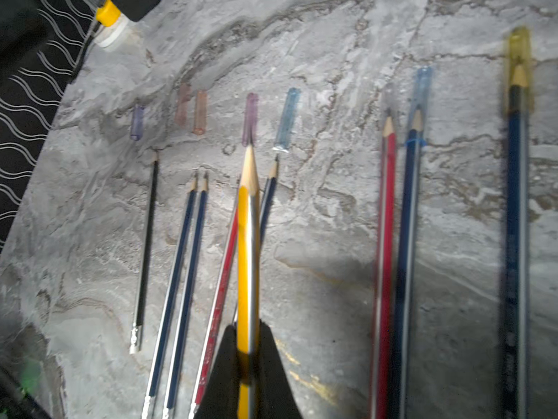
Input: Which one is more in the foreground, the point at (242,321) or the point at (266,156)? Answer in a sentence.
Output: The closer one is the point at (242,321).
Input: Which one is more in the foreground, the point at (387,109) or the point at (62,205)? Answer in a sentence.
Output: The closer one is the point at (387,109).
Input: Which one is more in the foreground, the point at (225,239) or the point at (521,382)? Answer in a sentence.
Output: The closer one is the point at (521,382).
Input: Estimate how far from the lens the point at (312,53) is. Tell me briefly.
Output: About 0.202 m from the camera.
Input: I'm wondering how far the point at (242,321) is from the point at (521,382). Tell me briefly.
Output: Somewhere around 0.114 m.
